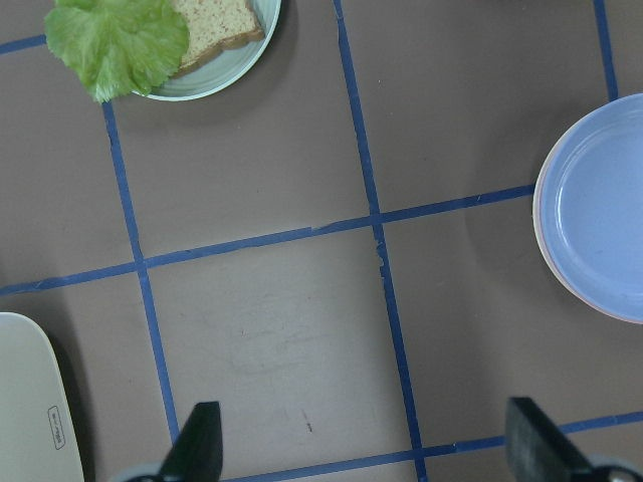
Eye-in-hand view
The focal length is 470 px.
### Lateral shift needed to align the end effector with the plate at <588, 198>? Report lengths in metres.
right 0.235 m

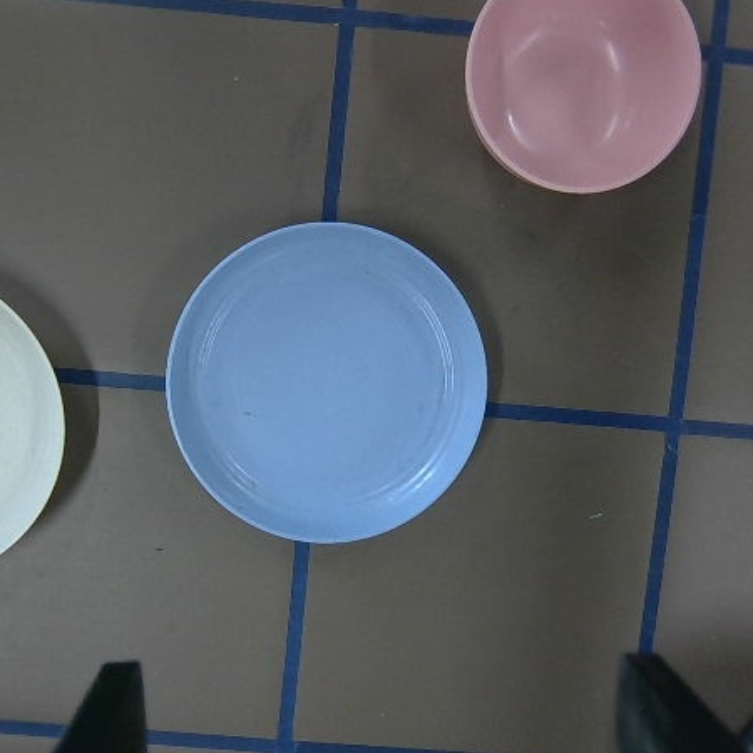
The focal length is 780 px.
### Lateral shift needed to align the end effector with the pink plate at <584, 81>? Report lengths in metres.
right 0.154 m

